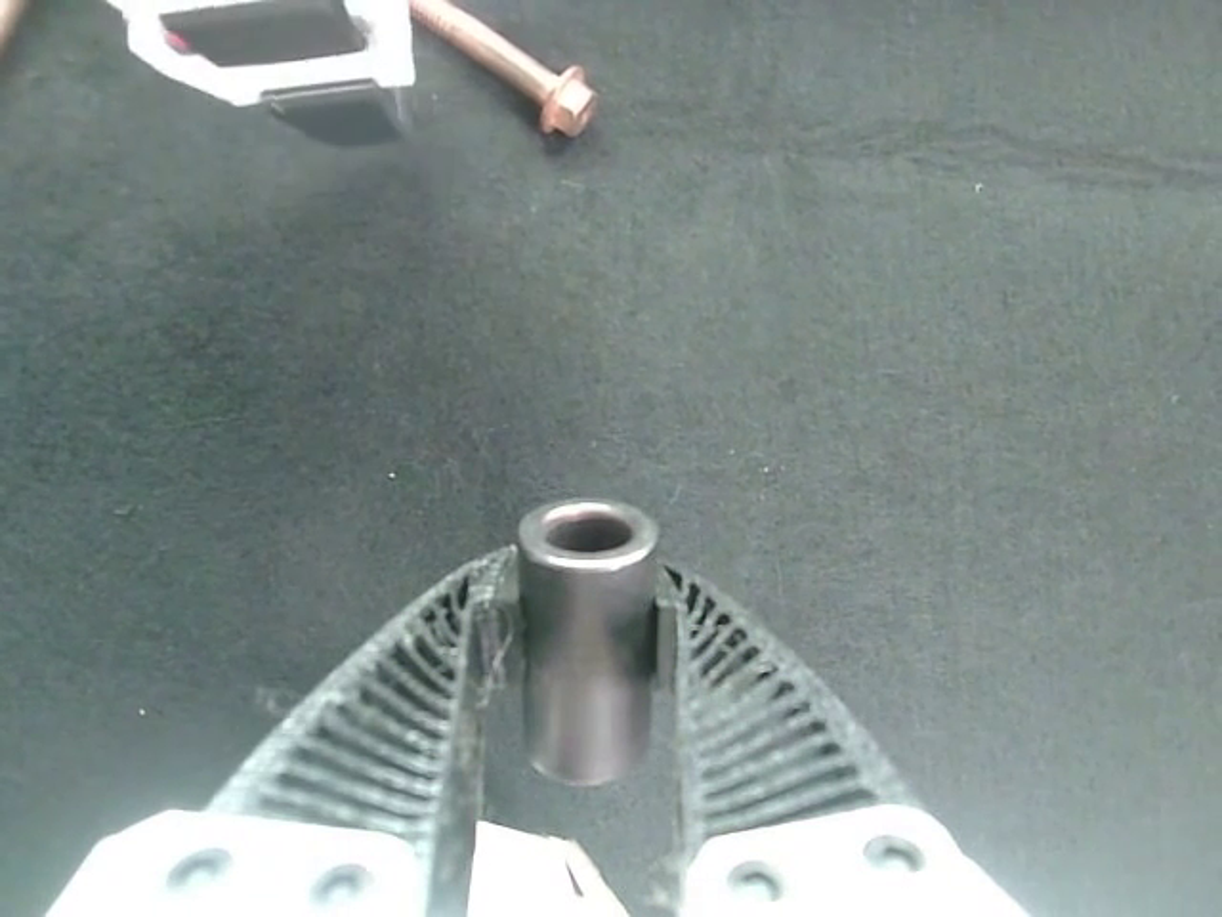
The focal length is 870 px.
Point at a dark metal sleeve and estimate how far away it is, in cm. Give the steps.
Pixel: (587, 640)
Edges: (588, 499), (588, 784)
Span in pixels = 784 - 499 = 285 px
True span ≈ 4.3 cm
Distance from the camera = focal length · true span / span in pixels = 870 · 4.3 / 285 = 13.1 cm
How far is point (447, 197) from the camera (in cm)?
25.3
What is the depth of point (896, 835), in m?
0.08
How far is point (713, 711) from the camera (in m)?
0.10
